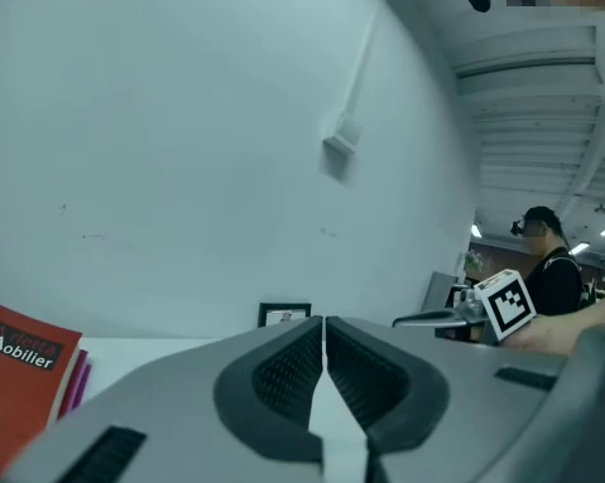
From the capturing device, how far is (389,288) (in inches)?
30.38

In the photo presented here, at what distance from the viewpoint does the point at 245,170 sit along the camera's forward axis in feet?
1.238

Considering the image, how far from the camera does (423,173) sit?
2.498ft

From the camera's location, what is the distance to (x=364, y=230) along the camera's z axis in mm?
604

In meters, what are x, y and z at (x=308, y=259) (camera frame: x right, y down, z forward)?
(0.017, 0.048, 0.511)

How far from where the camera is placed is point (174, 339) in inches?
14.15

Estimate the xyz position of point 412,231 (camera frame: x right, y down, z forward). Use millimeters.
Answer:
(500, -41, 788)

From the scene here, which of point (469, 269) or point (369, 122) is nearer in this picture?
point (369, 122)

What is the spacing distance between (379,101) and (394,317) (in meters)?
0.952

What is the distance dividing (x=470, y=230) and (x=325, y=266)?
6.133 feet

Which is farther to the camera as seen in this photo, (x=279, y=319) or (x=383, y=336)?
(x=279, y=319)

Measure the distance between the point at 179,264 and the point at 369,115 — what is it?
663mm

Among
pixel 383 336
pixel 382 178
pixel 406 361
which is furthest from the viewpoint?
pixel 382 178

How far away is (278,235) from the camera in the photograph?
1.475 ft

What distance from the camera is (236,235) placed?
398 millimetres

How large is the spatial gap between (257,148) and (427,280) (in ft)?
3.809

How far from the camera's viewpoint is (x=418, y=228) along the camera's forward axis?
0.818 metres

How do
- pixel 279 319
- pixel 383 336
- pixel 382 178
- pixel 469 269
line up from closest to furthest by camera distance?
pixel 383 336 → pixel 279 319 → pixel 382 178 → pixel 469 269

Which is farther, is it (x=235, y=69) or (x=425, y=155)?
(x=425, y=155)

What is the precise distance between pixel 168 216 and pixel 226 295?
8.17 inches

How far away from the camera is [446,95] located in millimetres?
820

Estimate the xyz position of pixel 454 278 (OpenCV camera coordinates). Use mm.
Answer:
(937, 246, 982)

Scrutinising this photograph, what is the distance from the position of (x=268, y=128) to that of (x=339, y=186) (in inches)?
9.60
